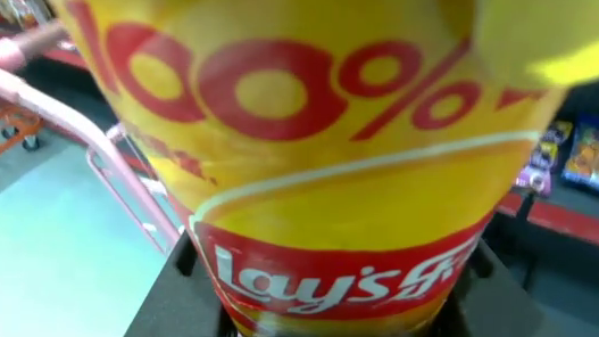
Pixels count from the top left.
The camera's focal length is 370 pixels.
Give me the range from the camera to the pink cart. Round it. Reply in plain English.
Maybe 0.4 m.
